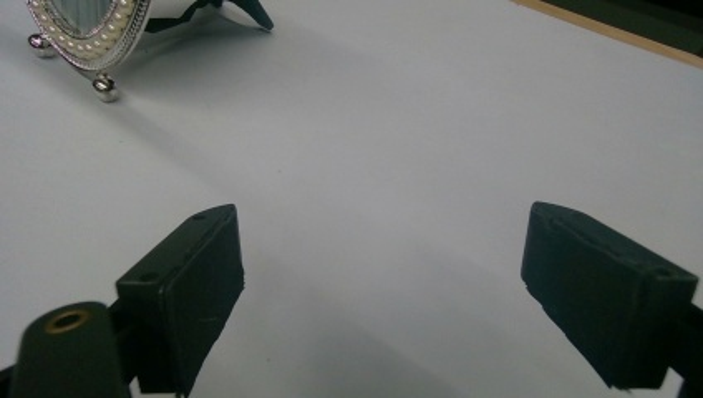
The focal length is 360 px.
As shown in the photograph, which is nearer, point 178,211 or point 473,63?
point 178,211

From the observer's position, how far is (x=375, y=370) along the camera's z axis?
0.13 metres

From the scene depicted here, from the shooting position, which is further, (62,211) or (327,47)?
(327,47)

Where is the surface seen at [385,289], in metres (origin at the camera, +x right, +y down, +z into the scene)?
(0.014, 0.037, 0.147)

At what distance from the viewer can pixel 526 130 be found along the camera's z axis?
233mm

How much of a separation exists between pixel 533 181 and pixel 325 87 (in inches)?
5.33

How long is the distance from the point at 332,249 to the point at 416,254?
38mm

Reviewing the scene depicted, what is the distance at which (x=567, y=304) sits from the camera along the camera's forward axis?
3.15 inches

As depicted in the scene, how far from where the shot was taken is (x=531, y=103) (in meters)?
0.25

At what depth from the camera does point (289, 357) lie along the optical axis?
4.92 inches

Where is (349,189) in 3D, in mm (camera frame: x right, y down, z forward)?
(-1, -4, 177)

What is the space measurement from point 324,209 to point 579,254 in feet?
0.36

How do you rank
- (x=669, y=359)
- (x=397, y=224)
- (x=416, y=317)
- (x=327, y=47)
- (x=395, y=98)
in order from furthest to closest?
(x=327, y=47)
(x=395, y=98)
(x=397, y=224)
(x=416, y=317)
(x=669, y=359)

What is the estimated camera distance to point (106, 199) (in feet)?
0.50

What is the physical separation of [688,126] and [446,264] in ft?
0.83

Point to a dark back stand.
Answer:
(257, 12)

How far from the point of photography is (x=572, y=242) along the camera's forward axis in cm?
7.8

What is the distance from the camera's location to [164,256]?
70mm
